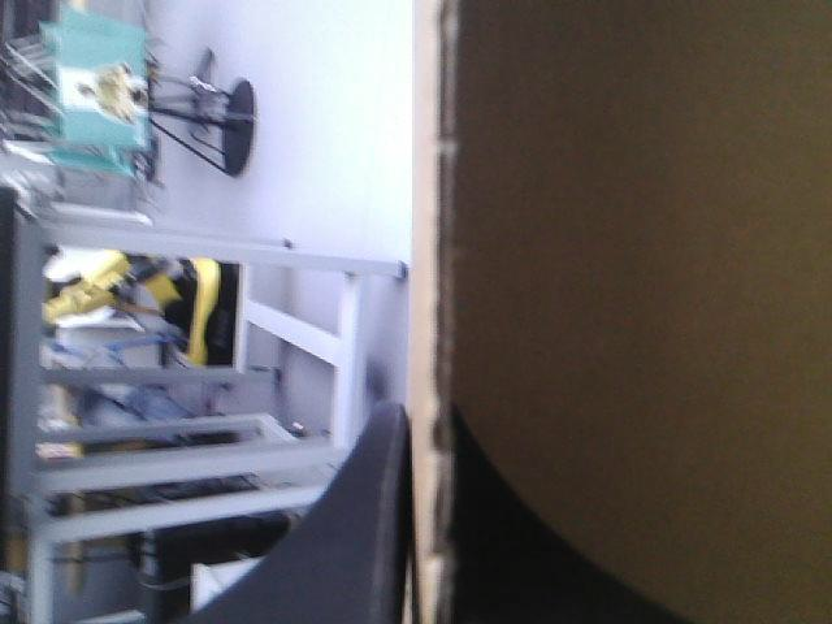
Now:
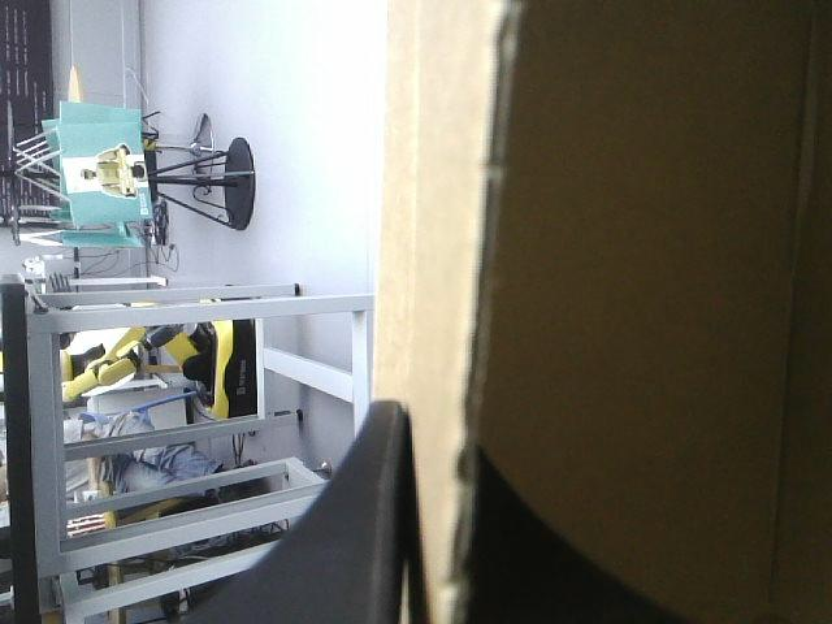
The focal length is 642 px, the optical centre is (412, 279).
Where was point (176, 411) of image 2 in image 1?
[149, 355]
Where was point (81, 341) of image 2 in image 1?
[60, 270]
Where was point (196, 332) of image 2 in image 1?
[181, 277]
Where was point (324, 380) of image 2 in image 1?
[307, 339]
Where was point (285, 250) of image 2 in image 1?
[280, 202]
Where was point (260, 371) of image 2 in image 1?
[241, 322]
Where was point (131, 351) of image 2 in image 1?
[112, 284]
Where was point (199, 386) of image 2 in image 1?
[177, 331]
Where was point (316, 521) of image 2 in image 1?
on the gripper
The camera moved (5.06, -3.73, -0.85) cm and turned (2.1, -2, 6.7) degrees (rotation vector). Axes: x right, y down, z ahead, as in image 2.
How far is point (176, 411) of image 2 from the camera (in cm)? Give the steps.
Match in image 1: (149, 355)
Lens distortion: small
Without the rotation = (149, 355) rotated by (-2.1, 2, -6.7) degrees = (185, 406)
Parallax in x = 185 - 176 = 9 px, too small to triangulate
Depth by eye ≈ 333.8 cm
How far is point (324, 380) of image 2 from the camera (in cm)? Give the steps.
Match in image 1: (307, 339)
Lens distortion: small
Without the rotation = (307, 339) rotated by (-2.1, 2, -6.7) degrees = (338, 373)
Parallax in x = 338 - 324 = 14 px
Pixels from centre = 338 - 412 = -74 px
Depth = (focal length * move right - pixels from centre * move ahead) / parallax = (642 * 5.06 - (-74) * (-0.85)) / 14 = (3248.52 - 62.9) / 14 = 3185.62 / 14 = 227.5 cm
